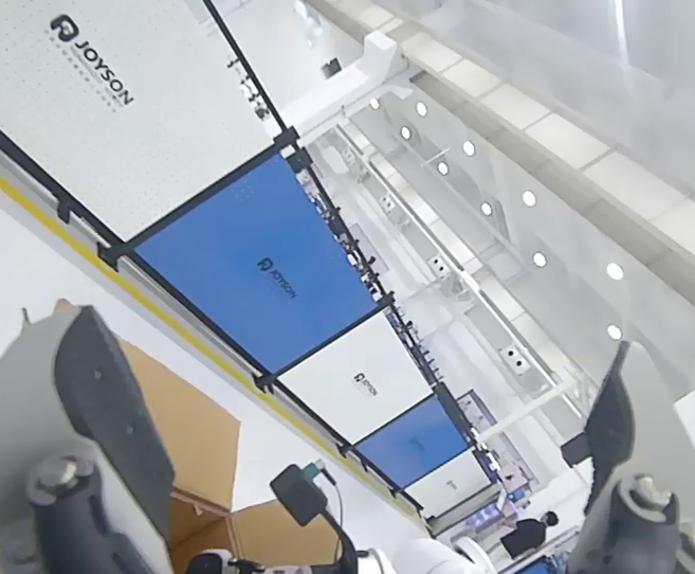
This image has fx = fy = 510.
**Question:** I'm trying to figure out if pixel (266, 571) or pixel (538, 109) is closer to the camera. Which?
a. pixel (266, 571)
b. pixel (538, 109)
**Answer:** a

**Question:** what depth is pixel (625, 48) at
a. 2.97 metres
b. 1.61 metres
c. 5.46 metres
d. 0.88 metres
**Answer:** c

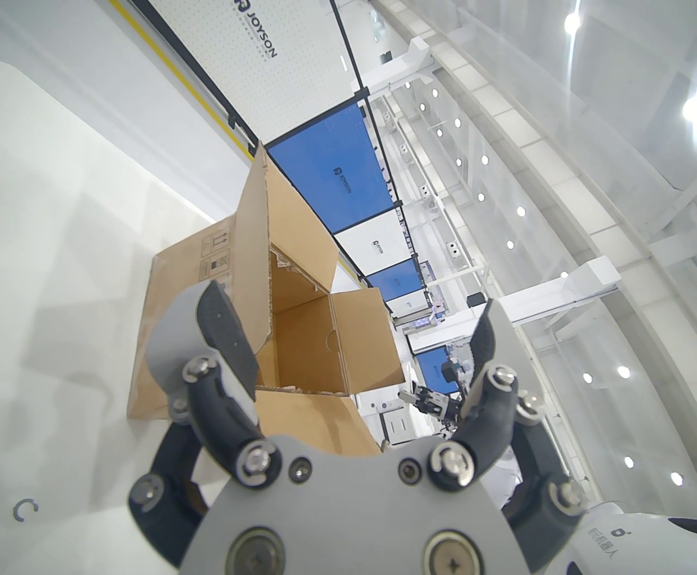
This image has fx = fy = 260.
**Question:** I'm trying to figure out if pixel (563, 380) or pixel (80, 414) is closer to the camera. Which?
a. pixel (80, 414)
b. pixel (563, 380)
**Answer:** a

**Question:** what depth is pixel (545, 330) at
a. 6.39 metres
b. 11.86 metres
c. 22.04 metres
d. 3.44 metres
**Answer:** a

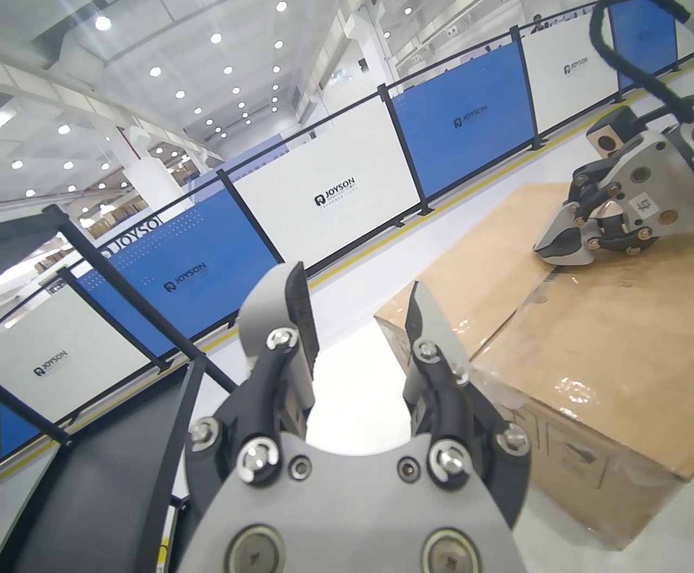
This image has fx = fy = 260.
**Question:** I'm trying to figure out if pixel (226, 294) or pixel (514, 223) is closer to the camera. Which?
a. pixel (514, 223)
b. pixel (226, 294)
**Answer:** a

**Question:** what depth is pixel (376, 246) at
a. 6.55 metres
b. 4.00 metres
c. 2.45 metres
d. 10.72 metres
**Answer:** c

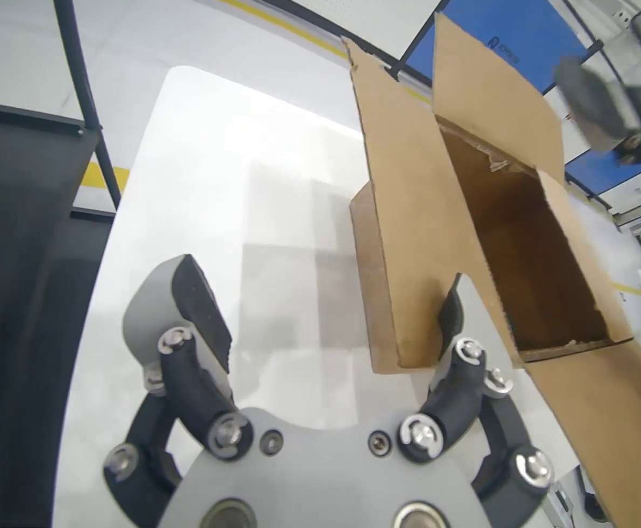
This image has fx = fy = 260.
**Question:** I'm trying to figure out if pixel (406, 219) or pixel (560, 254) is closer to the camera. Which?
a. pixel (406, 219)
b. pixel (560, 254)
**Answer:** a

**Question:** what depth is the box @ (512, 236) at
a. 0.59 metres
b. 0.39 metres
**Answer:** b

